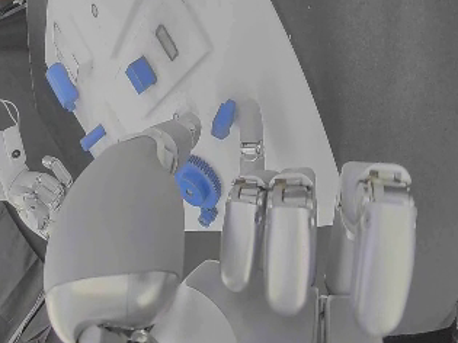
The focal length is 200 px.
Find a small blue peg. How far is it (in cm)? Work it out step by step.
Position in the image: (224, 115)
Endpoints: (216, 136), (232, 101)
Span in pixels = sqrt((232 - 216)^2 + (136 - 101)^2) = 38 px
Physical span ≈ 2.7 cm
Depth = focal length * physical span / span in pixels = 200 * 2.7 / 38 = 14.2 cm
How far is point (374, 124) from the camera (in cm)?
11.0
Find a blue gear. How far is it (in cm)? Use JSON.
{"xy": [197, 185], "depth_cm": 20.7}
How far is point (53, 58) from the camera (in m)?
0.29
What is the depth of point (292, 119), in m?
0.14
